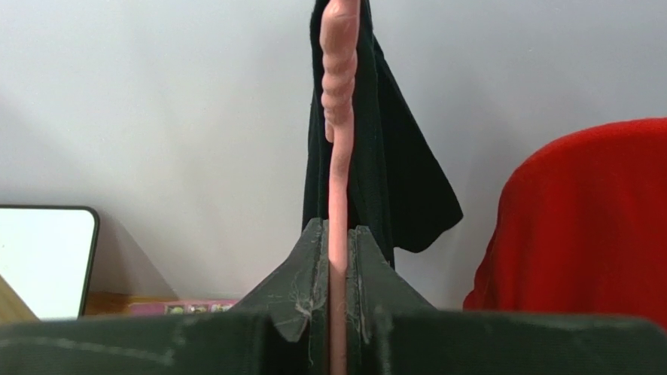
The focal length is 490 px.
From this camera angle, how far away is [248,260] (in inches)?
25.81

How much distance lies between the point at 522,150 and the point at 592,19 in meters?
0.134

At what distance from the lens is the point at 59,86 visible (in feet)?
1.730

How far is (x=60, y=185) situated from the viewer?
2.081 feet

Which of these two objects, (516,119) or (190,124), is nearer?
(516,119)

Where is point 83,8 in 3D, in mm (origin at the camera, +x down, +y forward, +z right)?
(-169, 460, -236)

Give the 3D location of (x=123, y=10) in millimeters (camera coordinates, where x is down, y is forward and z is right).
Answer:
(-165, 453, -195)

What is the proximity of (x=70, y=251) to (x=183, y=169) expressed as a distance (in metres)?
0.196

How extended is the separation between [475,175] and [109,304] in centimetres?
59.0

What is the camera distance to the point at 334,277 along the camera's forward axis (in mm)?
103

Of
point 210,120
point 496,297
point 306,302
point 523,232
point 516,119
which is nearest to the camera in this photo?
point 306,302

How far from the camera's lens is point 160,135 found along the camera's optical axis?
1.780 feet

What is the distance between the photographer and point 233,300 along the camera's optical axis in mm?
720

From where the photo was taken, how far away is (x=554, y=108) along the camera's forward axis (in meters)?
0.433

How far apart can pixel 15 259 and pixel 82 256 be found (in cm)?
9.9

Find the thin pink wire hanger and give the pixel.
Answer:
[336, 83]

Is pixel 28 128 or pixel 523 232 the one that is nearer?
pixel 523 232

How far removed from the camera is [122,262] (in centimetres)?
71.9
